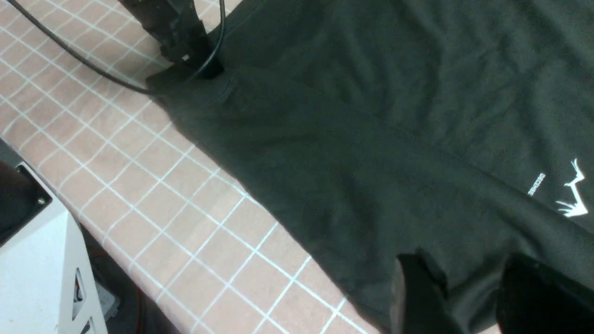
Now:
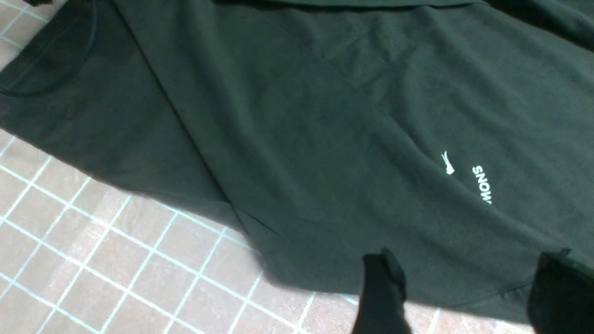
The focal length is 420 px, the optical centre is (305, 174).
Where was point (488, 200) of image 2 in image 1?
out of view
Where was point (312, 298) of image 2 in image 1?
hidden
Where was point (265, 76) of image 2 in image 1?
[394, 80]
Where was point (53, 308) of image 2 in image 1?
[191, 255]
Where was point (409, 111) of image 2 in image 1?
[537, 118]
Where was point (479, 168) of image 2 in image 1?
out of view
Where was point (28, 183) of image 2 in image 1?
[182, 152]
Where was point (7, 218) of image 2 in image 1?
[162, 178]
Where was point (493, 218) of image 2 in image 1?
out of view
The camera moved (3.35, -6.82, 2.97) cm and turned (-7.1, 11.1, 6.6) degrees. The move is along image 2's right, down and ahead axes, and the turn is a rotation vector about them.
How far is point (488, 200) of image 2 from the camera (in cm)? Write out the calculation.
In image 1: out of view, so can't triangulate
Depth ≈ 37.9 cm
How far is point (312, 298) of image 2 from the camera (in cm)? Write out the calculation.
In image 1: hidden, so can't triangulate
Depth ≈ 35.6 cm
